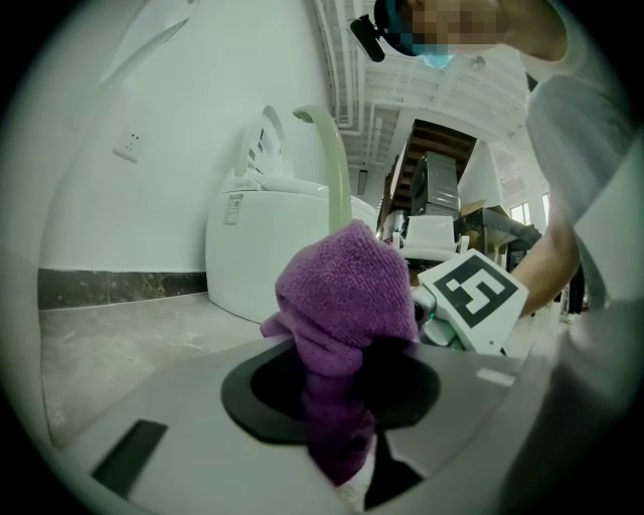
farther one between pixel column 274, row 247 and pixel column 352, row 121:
pixel column 352, row 121
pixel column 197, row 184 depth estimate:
18.3 inches
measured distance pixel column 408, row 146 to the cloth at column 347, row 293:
131.4 inches
